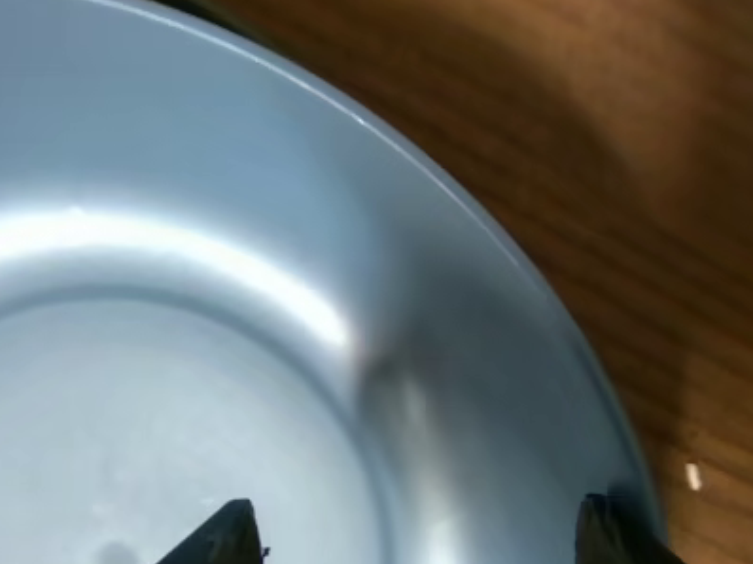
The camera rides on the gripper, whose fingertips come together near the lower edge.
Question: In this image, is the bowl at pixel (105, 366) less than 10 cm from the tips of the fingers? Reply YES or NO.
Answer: YES.

